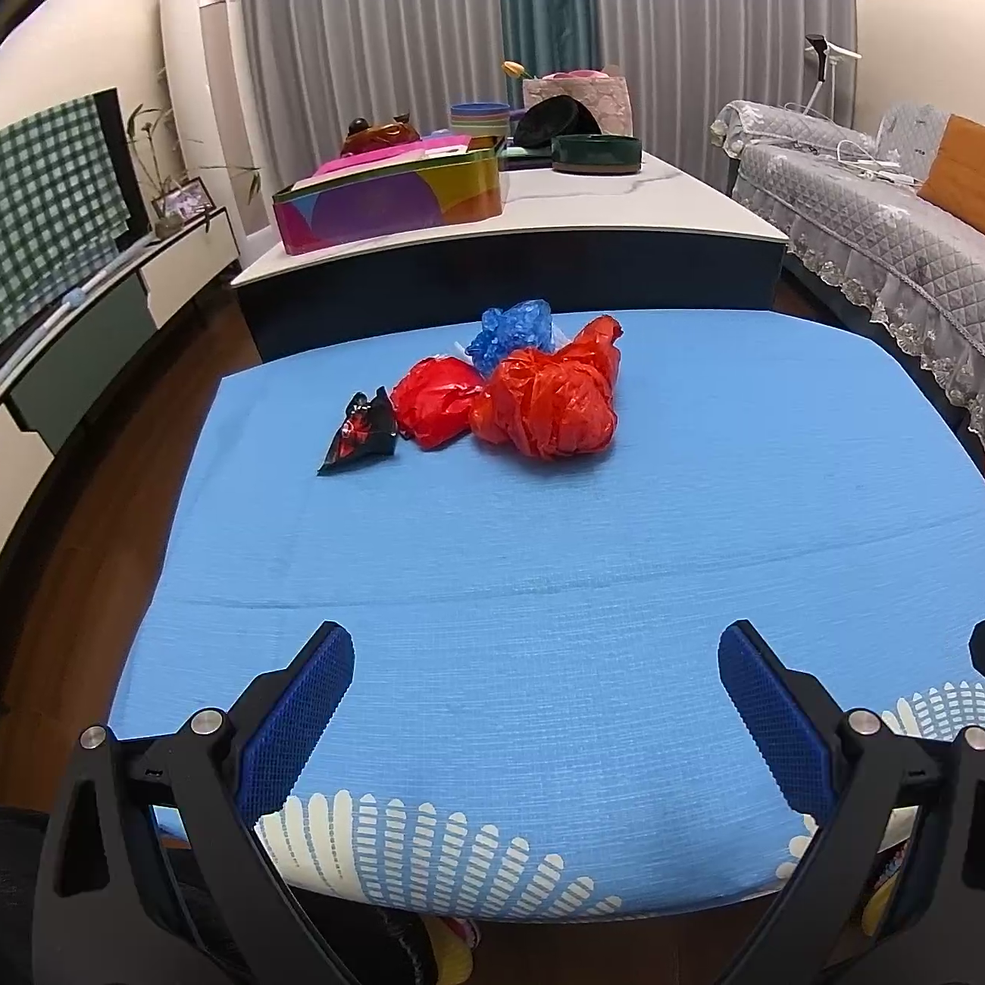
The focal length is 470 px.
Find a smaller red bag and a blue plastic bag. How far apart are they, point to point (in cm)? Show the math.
Smaller red bag: at (433, 398), depth ≈ 32.6 cm
Blue plastic bag: at (511, 334), depth ≈ 32.8 cm
Difference in the image plane ≈ 7.4 cm
Depth difference = 32.8 − 32.6 = 0.2 cm
Distance = √(difference in the image plane² + depth difference²) = √(7.4² + 0.2²) = 7.4 cm
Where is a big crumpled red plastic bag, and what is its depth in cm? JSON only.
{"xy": [549, 406], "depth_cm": 27.5}
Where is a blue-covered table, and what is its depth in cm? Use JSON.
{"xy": [538, 576], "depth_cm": 25.8}
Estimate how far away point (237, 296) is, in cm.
39.9
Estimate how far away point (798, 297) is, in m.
1.162
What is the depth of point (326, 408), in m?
0.374
